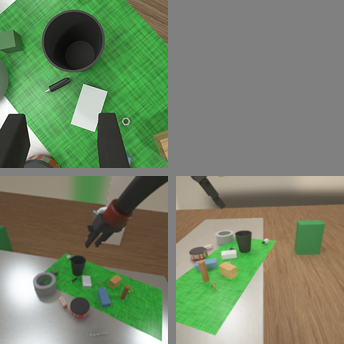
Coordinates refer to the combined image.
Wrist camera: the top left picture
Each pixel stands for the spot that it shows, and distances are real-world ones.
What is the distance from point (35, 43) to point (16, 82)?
8.1cm

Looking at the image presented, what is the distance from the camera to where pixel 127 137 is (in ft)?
1.110

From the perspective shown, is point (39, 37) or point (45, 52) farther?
point (39, 37)

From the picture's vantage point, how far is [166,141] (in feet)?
0.961

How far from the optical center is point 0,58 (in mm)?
367

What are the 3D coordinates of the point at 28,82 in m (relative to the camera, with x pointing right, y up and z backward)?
(-0.104, 0.003, -0.359)

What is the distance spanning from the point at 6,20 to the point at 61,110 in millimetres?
205

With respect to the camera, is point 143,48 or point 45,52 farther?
point 143,48

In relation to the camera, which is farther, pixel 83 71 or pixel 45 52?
pixel 83 71

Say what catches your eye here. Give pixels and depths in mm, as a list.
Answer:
- plug (58, 85): 342 mm
- block (89, 107): 324 mm
- cup (73, 41): 348 mm
- nut (128, 122): 334 mm

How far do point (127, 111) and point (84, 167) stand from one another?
12.5 cm

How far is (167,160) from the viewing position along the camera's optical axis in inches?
11.46

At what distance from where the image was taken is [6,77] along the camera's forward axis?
0.356 m

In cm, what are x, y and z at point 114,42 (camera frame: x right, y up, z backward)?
(5.6, 7.6, -35.0)

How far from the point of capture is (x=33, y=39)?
0.364 meters

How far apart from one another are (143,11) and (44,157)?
0.920 m

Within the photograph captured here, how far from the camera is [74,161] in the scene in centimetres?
34.3

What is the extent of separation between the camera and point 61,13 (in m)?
0.262
